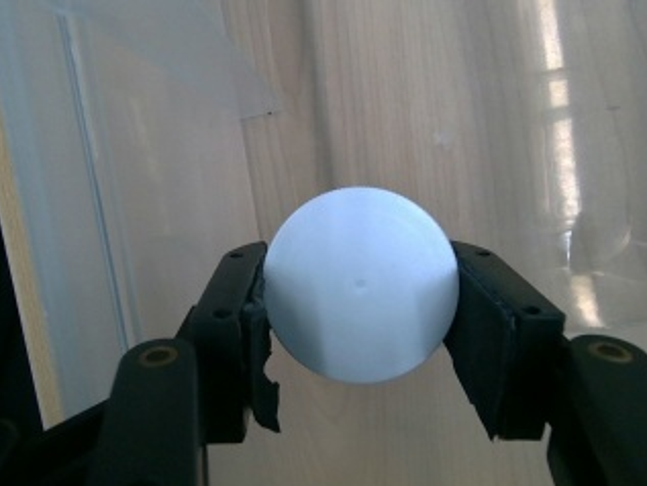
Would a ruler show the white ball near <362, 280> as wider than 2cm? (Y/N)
Y
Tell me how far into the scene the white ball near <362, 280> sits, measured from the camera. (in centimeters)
8.7
